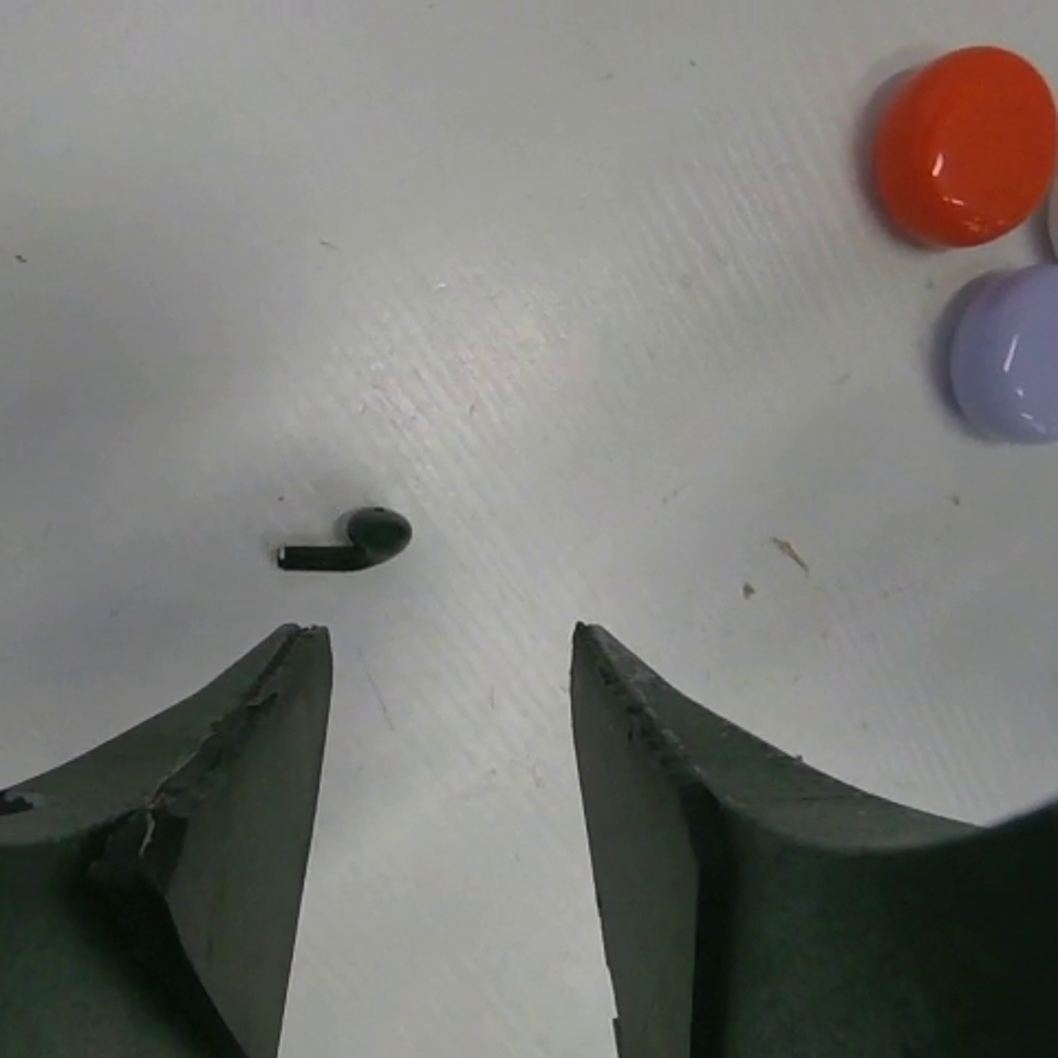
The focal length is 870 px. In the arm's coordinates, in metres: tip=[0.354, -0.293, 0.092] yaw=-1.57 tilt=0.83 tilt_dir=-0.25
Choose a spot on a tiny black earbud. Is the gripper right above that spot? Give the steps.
Tiny black earbud: at (380, 534)
Going straight down, the gripper lands at: (378, 587)
Gap right in the picture ≈ -0.001 m
Gap up in the picture ≈ 0.014 m
Picture right, in the arm's axes = (cos(yaw), sin(yaw)) = (cos(-1.57), sin(-1.57)) = (0.001, -1.000)
Picture up, in the arm's axes = (-sin(yaw), cos(yaw)) = (1.000, 0.001)
Move = gap right × picture right + gap up × picture up = -0.001 × (0.001, -1.000) + 0.014 × (1.000, 0.001) = (0.014, 0.001) m
New position = tip + move = (0.354, -0.293) + (0.014, 0.001) = (0.368, -0.292) m
Distance to move = √(0.014² + 0.001²) = 0.014 m
Lined up (within 0.02 m)? 0.014 < 0.02, so yes
